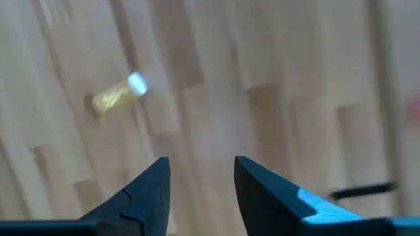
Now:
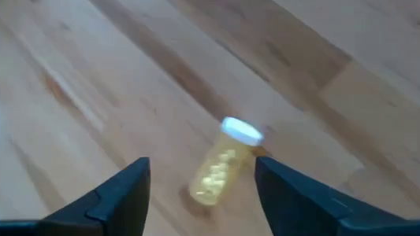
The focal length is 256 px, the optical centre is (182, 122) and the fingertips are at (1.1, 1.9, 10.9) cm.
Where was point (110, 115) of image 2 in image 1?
[63, 22]
